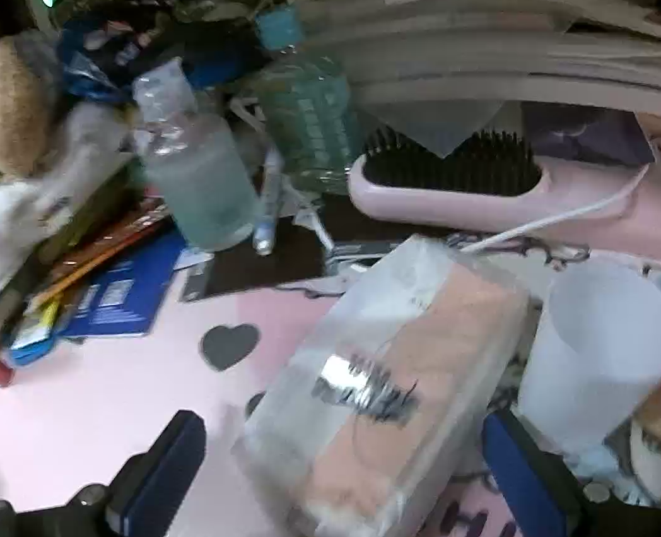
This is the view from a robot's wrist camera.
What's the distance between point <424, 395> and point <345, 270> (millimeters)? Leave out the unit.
82
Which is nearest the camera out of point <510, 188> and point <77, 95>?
point <510, 188>
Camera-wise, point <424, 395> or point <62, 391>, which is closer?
point <424, 395>
